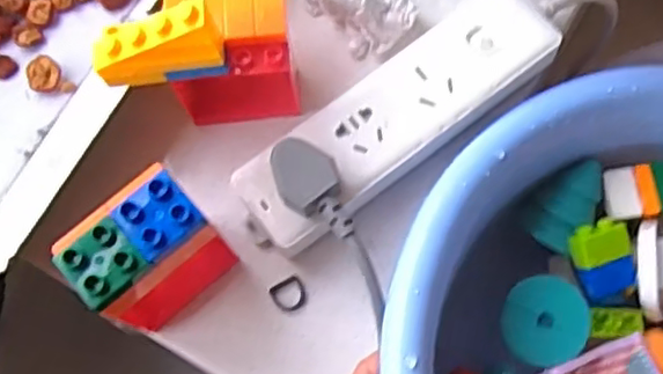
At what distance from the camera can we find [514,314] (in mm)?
428

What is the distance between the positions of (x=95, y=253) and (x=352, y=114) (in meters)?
0.157

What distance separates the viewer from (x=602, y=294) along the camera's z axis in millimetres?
429

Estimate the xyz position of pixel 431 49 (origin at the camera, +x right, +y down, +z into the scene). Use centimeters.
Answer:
(5.7, -7.8, 41.1)

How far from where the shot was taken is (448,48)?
411 millimetres

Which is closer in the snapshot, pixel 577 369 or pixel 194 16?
pixel 194 16

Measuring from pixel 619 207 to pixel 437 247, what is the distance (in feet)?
0.488

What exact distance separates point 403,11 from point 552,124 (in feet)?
0.367

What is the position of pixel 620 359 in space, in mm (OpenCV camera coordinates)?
(177, 105, 423)

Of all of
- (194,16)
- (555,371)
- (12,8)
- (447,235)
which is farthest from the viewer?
(12,8)

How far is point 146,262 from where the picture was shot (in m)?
0.323

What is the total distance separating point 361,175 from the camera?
390mm

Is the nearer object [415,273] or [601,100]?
[415,273]

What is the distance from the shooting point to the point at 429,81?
0.406 metres

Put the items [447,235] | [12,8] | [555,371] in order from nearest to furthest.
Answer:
[447,235] < [555,371] < [12,8]

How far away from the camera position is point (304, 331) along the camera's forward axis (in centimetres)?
39.3

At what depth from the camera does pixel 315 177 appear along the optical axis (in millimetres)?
371

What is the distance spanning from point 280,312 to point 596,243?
19.6 cm

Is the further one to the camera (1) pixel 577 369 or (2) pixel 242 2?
(1) pixel 577 369

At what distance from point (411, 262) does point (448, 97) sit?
0.321 feet

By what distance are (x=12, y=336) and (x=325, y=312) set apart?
0.788 metres

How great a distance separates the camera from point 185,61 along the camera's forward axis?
14.25 inches

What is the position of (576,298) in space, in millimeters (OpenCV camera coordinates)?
(150, 68, 427)
